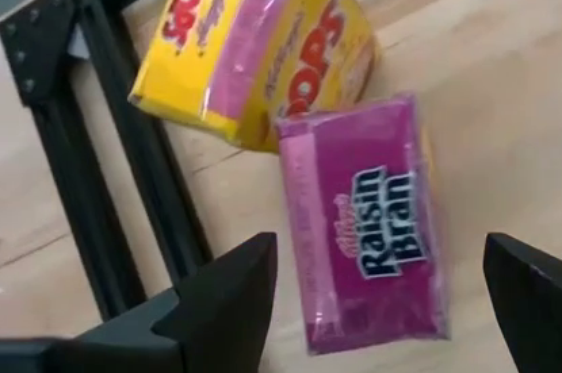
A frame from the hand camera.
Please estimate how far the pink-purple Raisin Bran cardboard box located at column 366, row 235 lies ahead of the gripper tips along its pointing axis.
Approximately 3.5cm.

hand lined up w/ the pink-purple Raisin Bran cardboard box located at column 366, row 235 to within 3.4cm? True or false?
True.

